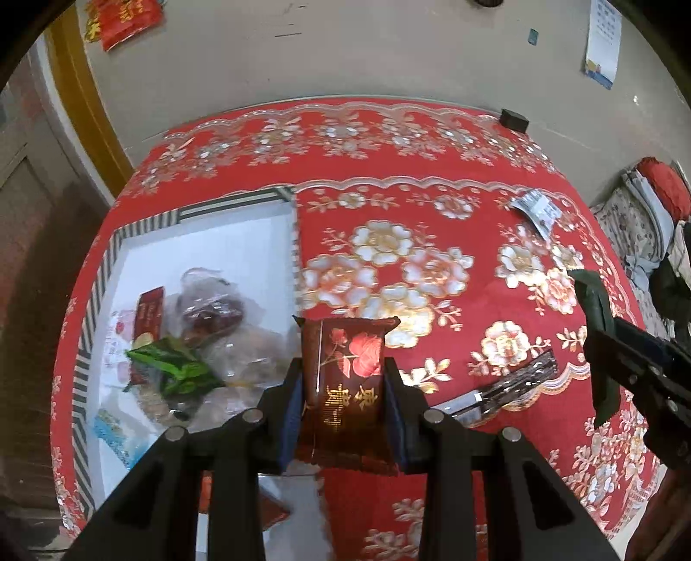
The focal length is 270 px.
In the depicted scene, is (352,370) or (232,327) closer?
(352,370)

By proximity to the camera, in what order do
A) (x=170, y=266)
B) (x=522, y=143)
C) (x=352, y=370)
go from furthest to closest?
1. (x=522, y=143)
2. (x=170, y=266)
3. (x=352, y=370)

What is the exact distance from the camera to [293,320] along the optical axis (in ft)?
0.68

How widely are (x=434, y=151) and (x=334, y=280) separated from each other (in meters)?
0.27

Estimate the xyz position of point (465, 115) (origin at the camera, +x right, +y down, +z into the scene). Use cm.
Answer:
(26.8, -39.4, 42.7)

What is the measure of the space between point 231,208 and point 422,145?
289 millimetres

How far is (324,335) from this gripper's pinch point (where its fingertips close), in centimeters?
2.8

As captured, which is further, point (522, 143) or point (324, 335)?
point (522, 143)

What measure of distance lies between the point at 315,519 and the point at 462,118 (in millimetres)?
656

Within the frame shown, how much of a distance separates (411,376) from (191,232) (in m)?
0.26

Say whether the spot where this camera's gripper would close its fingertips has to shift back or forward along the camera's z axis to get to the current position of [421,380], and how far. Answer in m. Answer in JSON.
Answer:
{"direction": "forward", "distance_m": 0.057}

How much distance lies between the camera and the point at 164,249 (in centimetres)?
24.2

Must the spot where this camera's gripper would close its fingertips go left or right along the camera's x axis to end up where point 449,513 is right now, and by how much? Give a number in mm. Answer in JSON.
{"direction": "right", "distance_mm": 25}

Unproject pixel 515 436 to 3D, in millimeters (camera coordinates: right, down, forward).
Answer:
(54, 43, 61)

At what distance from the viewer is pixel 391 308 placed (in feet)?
0.71

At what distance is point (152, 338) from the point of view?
0.16 meters

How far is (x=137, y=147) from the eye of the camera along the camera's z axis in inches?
17.32

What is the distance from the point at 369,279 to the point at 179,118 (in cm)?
58.8

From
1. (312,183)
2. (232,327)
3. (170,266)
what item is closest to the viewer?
(232,327)

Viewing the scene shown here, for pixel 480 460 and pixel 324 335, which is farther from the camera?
pixel 324 335

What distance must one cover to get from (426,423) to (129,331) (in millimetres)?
238

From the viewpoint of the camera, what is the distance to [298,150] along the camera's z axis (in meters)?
0.33

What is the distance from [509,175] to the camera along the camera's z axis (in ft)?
1.05

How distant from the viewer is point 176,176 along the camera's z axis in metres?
0.31

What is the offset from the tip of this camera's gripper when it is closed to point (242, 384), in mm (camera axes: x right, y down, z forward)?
(-63, 21, 23)

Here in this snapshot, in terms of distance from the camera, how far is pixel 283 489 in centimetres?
14.5

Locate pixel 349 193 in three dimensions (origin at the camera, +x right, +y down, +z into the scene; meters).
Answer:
(0.008, -0.116, 0.281)
